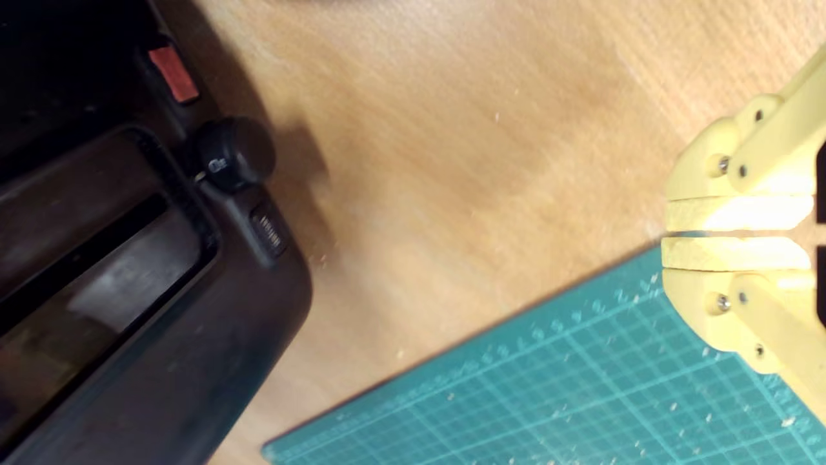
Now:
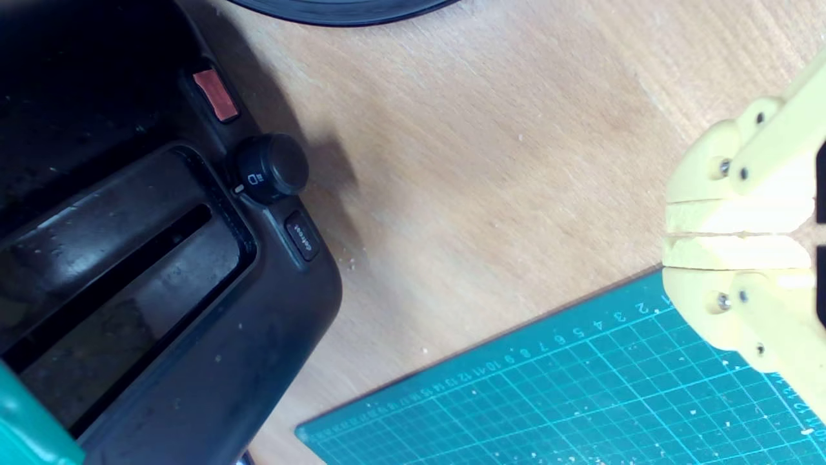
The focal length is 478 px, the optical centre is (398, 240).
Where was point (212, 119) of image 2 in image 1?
[170, 100]
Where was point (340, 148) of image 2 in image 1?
[309, 135]
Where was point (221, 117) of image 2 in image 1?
[179, 98]
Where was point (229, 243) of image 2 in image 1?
[188, 237]
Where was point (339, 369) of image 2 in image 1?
[308, 379]
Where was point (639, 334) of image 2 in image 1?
[618, 325]
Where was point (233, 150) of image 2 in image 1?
[194, 135]
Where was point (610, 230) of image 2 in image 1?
[589, 213]
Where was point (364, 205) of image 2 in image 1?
[336, 197]
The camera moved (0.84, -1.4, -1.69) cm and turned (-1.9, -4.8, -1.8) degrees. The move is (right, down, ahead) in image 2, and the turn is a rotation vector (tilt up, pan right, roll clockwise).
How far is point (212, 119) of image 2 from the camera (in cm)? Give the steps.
In image 1: (170, 100)
Lens distortion: small
Without the rotation = (170, 100) rotated by (1.9, 4.8, 1.8) degrees = (220, 82)
Parallax in y = 82 - 119 = -37 px
Pixels from centre = 82 - 240 = -158 px
Depth = (focal length * move down - pixels from centre * move ahead) / parallax = (478 * (-1.4) - (-158) * (-1.69)) / (-37) = (-669.2 - 267.02) / (-37) = -936.22 / (-37) = 25.3 cm
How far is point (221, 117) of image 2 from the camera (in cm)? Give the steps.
In image 1: (179, 98)
Lens distortion: small
Without the rotation = (179, 98) rotated by (1.9, 4.8, 1.8) degrees = (228, 80)
Parallax in y = 80 - 117 = -37 px
Pixels from centre = 80 - 240 = -160 px
Depth = (focal length * move down - pixels from centre * move ahead) / parallax = (478 * (-1.4) - (-160) * (-1.69)) / (-37) = (-669.2 - 270.4) / (-37) = -939.6 / (-37) = 25.4 cm
